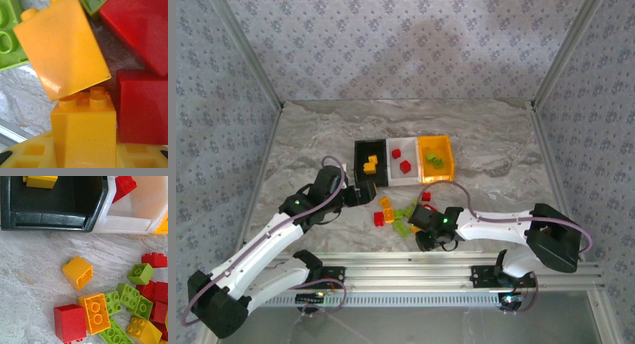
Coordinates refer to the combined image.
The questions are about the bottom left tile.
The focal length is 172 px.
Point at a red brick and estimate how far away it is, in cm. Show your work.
Pixel: (69, 323)
Edges: (68, 305), (72, 341)
Apparent size = sqrt((72 - 68)**2 + (341 - 305)**2) = 36 px
Real size ~ 4.5 cm
Depth = focal length * real size / apparent size = 172 * 4.5 / 36 = 21.5 cm
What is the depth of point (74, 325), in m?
0.213
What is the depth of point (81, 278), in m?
0.237
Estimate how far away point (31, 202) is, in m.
0.243
